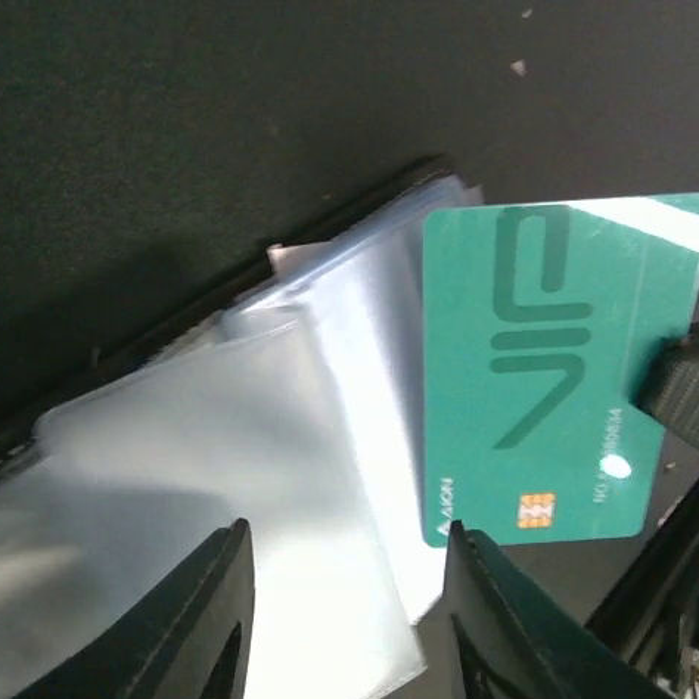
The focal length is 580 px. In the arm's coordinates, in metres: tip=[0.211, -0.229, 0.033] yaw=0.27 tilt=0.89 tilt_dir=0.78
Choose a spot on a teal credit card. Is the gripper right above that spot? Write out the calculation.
Teal credit card: at (553, 301)
Spot straight below the gripper: (261, 524)
Offset right in the image ≈ 0.042 m
Offset up in the image ≈ 0.043 m
Image right, in the arm's axes = (cos(yaw), sin(yaw)) = (cos(0.27), sin(0.27)) = (0.964, 0.267)
Image up, in the arm's axes = (-sin(yaw), cos(yaw)) = (-0.267, 0.964)
Move = offset right · image right + offset up · image up = 0.042 · (0.964, 0.267) + 0.043 · (-0.267, 0.964) = (0.029, 0.053) m
Goal = tip + move = (0.211, -0.229) + (0.029, 0.053) = (0.240, -0.176) m
Length of the move = √(0.029² + 0.053²) = 0.060 m
Lined up (within 0.02 m)? 0.060 ≥ 0.02, so no
